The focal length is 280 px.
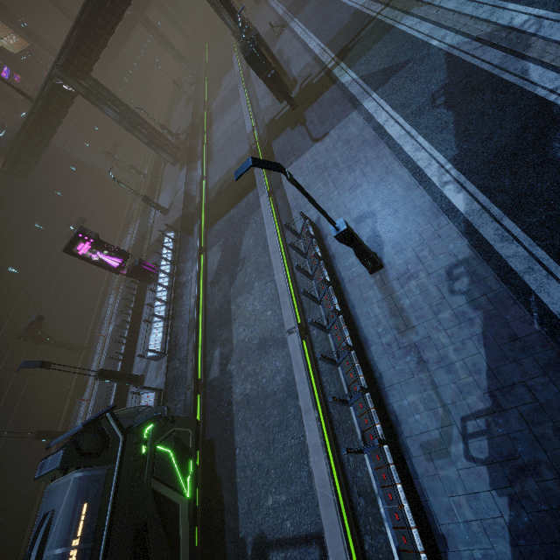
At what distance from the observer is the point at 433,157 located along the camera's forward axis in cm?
995

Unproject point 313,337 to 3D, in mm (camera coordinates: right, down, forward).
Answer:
(1358, 2311, 11289)

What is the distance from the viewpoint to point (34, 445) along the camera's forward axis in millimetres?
20703

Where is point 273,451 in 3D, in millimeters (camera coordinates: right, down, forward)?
(-244, 6400, 10422)

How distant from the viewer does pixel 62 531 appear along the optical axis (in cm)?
912

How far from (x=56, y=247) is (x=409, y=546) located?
1428 inches

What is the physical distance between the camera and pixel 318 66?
18859 mm

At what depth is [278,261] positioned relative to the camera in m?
13.7

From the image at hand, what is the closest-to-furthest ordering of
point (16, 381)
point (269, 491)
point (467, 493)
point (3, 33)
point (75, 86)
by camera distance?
point (467, 493) < point (269, 491) < point (16, 381) < point (75, 86) < point (3, 33)

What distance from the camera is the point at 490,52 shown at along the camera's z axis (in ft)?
33.6

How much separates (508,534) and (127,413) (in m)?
17.4

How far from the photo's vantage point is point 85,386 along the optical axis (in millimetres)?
22109

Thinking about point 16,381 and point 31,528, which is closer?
point 31,528

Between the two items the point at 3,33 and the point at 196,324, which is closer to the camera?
the point at 196,324

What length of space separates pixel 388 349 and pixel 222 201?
1827 centimetres

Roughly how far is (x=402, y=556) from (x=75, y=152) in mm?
50186

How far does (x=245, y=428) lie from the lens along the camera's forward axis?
11703 mm

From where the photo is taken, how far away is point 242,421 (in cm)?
1195

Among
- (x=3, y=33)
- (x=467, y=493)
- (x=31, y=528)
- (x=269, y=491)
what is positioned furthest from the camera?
(x=3, y=33)

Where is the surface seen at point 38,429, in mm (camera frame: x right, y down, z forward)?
(-18402, 11347, 21297)

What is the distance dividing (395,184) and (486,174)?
2.84 m

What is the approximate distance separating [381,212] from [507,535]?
29.5 ft
